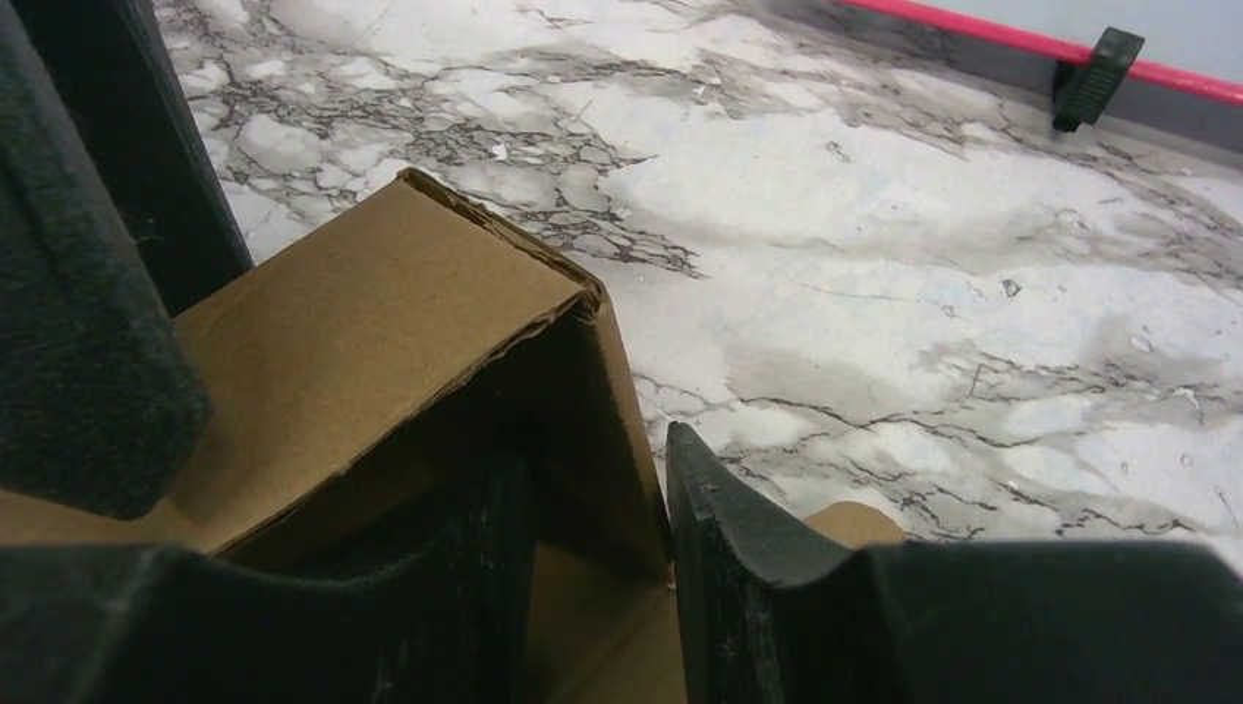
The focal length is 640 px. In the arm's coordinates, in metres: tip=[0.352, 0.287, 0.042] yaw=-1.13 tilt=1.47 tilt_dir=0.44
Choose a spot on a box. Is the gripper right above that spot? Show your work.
Box: pixel (367, 338)
Spot straight below the gripper: (604, 482)
Gap right in the image ≈ -0.032 m
Gap up in the image ≈ -0.015 m (measured parallel to the ground, though from here the point appears above the landing spot)
Image right, in the arm's axes = (cos(yaw), sin(yaw)) = (cos(-1.13), sin(-1.13)) = (0.427, -0.904)
Image up, in the arm's axes = (-sin(yaw), cos(yaw)) = (0.904, 0.427)
Move = gap right × image right + gap up × image up = -0.032 × (0.427, -0.904) + (-0.015) × (0.904, 0.427) = (-0.027, 0.023) m
New position = tip + move = (0.352, 0.287) + (-0.027, 0.023) = (0.325, 0.310) m
Distance to move = √((-0.027)² + 0.023²) = 0.035 m
Lined up (within 0.02 m)? 0.035 ≥ 0.02, so no
